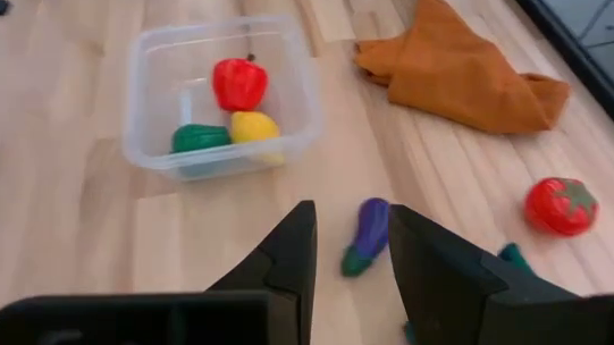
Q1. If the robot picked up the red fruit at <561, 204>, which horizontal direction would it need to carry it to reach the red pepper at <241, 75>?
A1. left

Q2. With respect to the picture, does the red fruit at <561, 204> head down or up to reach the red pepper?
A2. up

